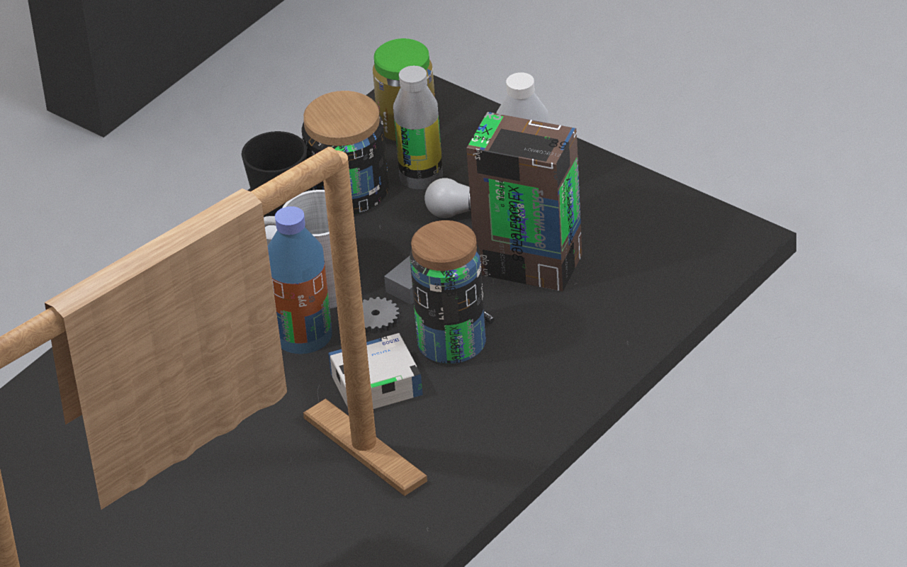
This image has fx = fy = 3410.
What's the distance from my viewpoint to the bulb seen at <447, 198>?
(A) 5.98 meters
(B) 1.43 meters
(C) 3.72 meters
(D) 2.31 meters
-> C
Tell me which of the spot at pixel <903, 186> and the jar seen at <447, 292> is more distant from the lens.
(A) the spot at pixel <903, 186>
(B) the jar seen at <447, 292>
-> A
I'd like the distance from the camera to the spot at pixel <302, 144>.
(A) 3.71 meters
(B) 0.90 meters
(C) 1.44 meters
(D) 2.31 meters
-> A
quick check: the spot at pixel <888, 147> or the bottle seen at <417, 130> closer to cam?
(A) the bottle seen at <417, 130>
(B) the spot at pixel <888, 147>
-> A
Give me the direct distance from the bulb seen at <447, 198> to the bottle seen at <417, 130>.
(A) 0.08 meters
(B) 0.22 meters
(C) 0.13 meters
-> A
